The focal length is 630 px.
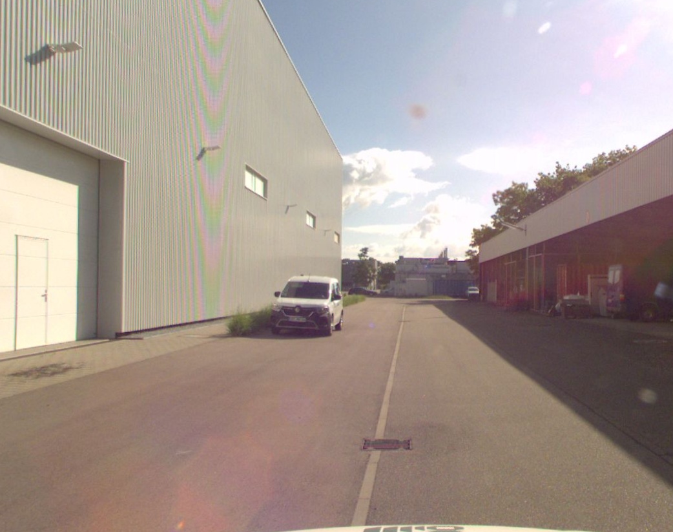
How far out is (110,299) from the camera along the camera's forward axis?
1629cm

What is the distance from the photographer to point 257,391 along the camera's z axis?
9.23 metres

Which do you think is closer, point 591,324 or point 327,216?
point 591,324

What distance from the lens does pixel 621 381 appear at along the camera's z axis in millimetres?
9131

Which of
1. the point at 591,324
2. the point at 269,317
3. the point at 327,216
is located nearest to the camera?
the point at 269,317

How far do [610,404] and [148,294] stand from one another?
1342cm

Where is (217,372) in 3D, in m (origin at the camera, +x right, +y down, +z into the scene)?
(-1.98, 1.81, 10.95)

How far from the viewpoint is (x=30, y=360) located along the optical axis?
1193 centimetres

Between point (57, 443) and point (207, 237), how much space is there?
16.7 metres

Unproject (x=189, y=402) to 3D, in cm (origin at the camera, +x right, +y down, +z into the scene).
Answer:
(-186, 176, 834)

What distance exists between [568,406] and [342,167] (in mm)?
58661

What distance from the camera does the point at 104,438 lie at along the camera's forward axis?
247 inches

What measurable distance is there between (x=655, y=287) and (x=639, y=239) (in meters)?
18.8

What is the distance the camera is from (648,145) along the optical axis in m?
17.9

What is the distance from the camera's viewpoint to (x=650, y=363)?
437 inches

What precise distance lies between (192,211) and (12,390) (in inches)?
509

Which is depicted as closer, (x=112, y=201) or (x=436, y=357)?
(x=436, y=357)

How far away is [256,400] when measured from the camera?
27.8ft

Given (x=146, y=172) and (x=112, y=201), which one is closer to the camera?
(x=112, y=201)

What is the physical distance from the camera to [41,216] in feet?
46.1

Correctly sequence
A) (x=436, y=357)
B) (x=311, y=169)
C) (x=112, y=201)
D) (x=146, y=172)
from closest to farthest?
1. (x=436, y=357)
2. (x=112, y=201)
3. (x=146, y=172)
4. (x=311, y=169)

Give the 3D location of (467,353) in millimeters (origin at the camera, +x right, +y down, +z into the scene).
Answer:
(3034, 1974, 13900)

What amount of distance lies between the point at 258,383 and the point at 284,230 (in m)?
26.4
